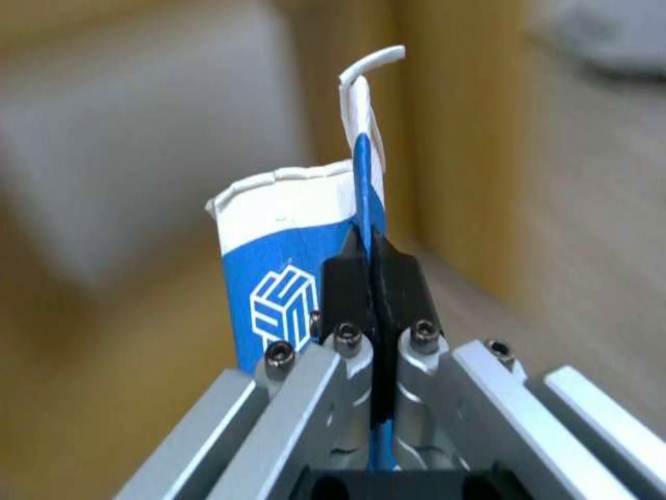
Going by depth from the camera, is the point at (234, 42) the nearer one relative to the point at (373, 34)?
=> yes
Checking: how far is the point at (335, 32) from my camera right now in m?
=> 0.438 m
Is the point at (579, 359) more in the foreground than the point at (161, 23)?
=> no
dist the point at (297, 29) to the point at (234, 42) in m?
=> 0.078 m
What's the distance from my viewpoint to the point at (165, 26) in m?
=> 0.350 m
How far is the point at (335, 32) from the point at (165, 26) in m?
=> 0.201 m
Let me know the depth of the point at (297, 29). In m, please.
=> 0.417 m
